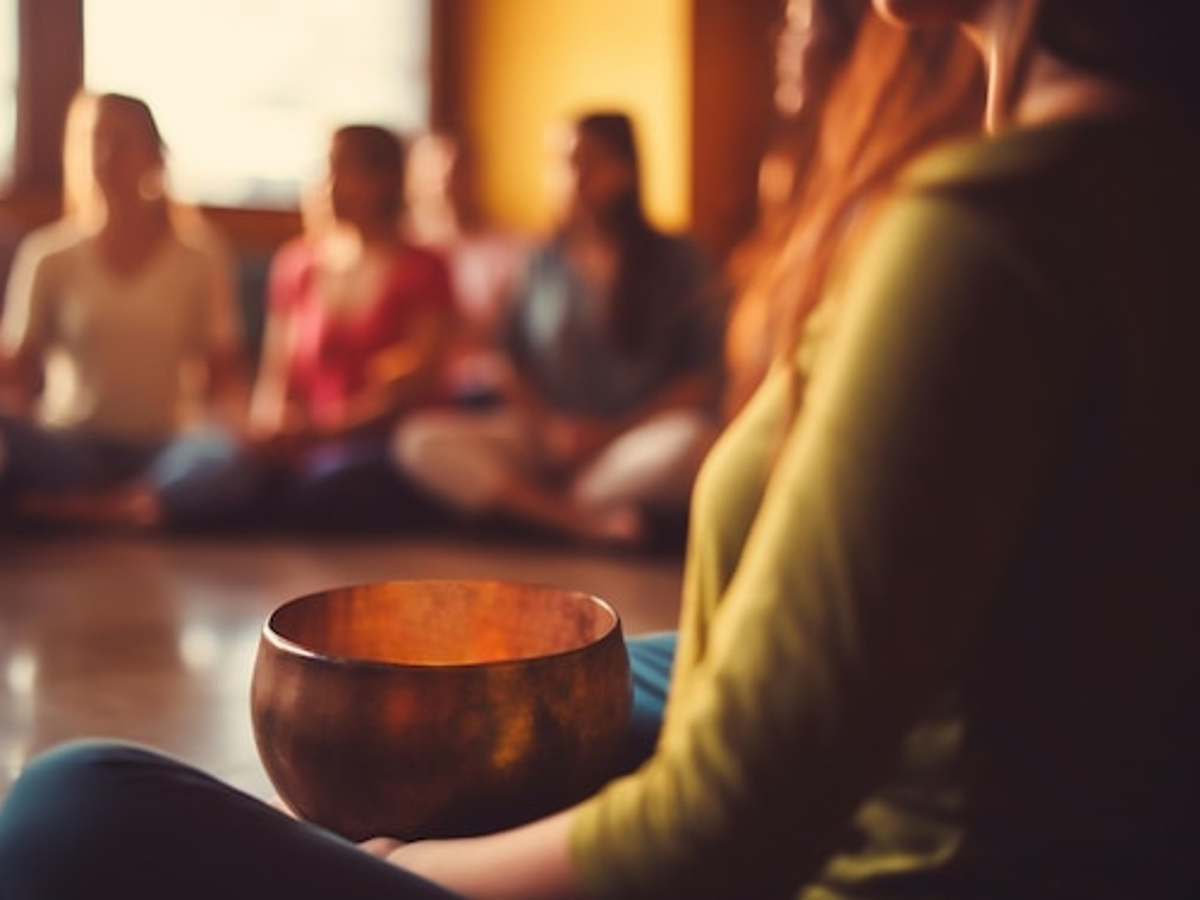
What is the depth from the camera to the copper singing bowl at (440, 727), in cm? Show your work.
Edges: (251, 710), (631, 710)
Physical size parallel to the image plane: about 21.6 cm
Size in the image = 631 - 251 = 380 px
Focal length: about 1420 px
Depth = focal length * physical size / size in the image = 1420 * 21.6 / 380 = 80.7 cm
